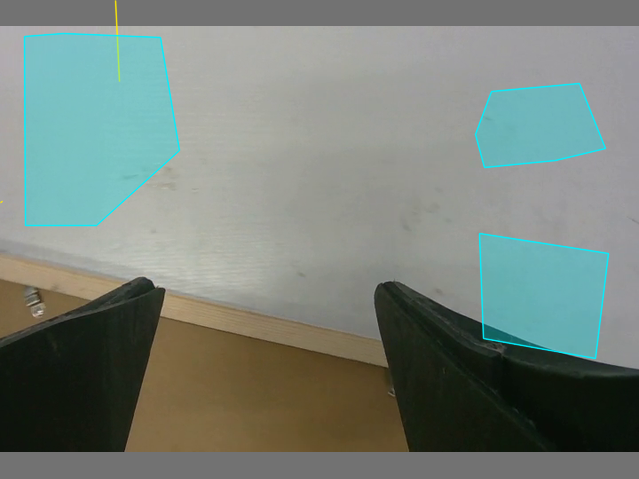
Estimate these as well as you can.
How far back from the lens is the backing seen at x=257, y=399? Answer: Approx. 9.5in
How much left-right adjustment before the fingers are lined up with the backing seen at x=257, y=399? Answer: 0.3in left
